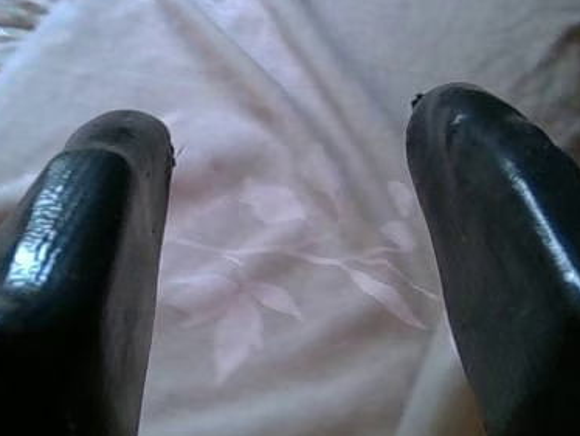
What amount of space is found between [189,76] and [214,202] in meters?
0.085

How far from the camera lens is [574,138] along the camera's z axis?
271 millimetres

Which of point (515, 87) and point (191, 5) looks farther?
point (191, 5)

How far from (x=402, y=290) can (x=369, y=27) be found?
15.4 cm

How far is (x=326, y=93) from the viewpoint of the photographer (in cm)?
29.1

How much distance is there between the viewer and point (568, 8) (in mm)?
305

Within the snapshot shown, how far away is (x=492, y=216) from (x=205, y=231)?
0.201 metres

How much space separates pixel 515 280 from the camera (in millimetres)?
64

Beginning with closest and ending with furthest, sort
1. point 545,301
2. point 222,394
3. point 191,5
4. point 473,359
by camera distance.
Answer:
point 545,301
point 473,359
point 222,394
point 191,5

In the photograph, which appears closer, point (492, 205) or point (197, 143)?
point (492, 205)

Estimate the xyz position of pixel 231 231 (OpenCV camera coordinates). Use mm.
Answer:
(-24, 6, 259)

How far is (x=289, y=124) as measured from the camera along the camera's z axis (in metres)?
0.283

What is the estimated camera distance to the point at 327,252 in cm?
24.3

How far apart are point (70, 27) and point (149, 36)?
6.0 cm

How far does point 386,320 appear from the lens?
22.2cm

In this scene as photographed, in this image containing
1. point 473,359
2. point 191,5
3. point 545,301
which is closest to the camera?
point 545,301

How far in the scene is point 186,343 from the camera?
0.234 metres

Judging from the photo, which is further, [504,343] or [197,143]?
[197,143]

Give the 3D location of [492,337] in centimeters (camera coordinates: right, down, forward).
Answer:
(2.3, 1.4, 7.2)

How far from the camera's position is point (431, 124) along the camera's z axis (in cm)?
8.8

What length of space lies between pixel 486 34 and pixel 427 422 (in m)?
0.194

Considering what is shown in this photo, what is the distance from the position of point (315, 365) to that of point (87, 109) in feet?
0.613

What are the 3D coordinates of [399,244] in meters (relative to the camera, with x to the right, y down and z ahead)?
(0.041, 0.010, 0.237)
